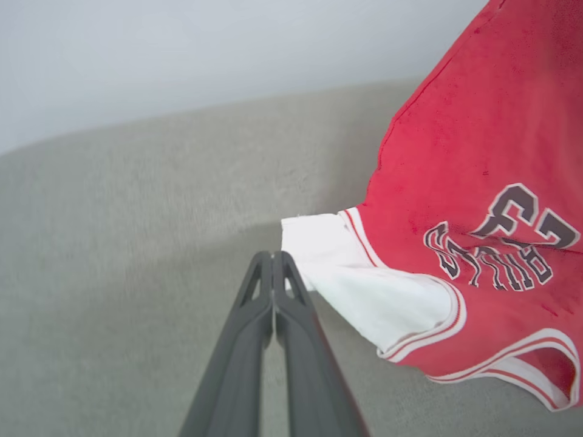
Could you estimate how far the surface at (92, 298) is from the camera (mm)? Roughly is fine. Reply in plain English. -> The surface at (92, 298) appears at a camera distance of 255 millimetres.
What distance separates the surface at (70, 319) from the camera (mm)? Roughly is fine. Reply in plain English. -> From the viewpoint of this photo, the surface at (70, 319) is 247 millimetres away.
What's the camera's distance to the surface at (105, 417) (mm)? Roughly is fine. Reply in plain English. -> The surface at (105, 417) has a depth from the camera of 221 millimetres.
Let me know the depth of the surface at (348, 49). Measure in mm. Roughly is fine. Reply in plain English. -> The image puts the surface at (348, 49) at a depth of 531 millimetres.
Find the distance between the surface at (377, 130) and the camera. Measure in mm. Roughly is fine. Reply in plain English. -> The camera is separated from the surface at (377, 130) by 378 millimetres.
Quick one: depth of the surface at (364, 125) (mm)? Roughly is fine. Reply in plain English. -> The depth of the surface at (364, 125) is 380 millimetres.
